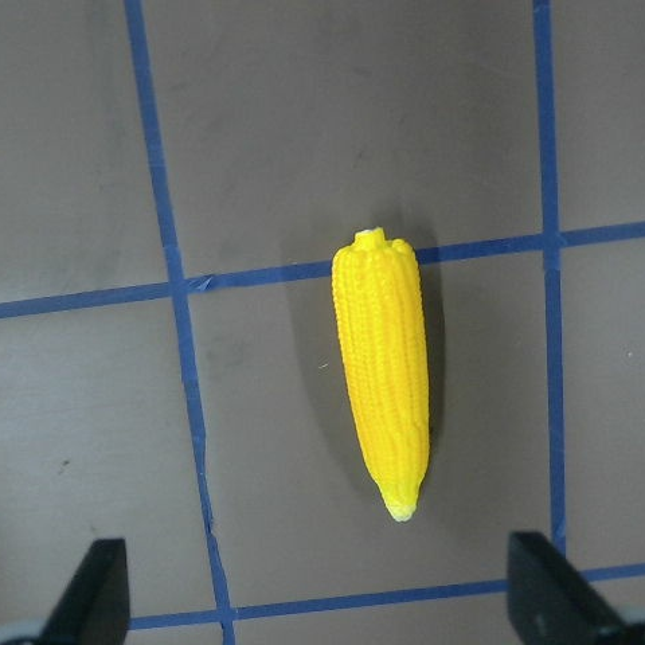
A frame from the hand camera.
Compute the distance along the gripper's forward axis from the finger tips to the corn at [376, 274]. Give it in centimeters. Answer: 19.6 centimeters
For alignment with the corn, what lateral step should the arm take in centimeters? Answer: right by 4.7 centimeters
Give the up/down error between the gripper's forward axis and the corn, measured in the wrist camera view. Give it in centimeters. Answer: up by 6.6 centimeters
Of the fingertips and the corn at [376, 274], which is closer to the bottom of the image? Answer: the fingertips
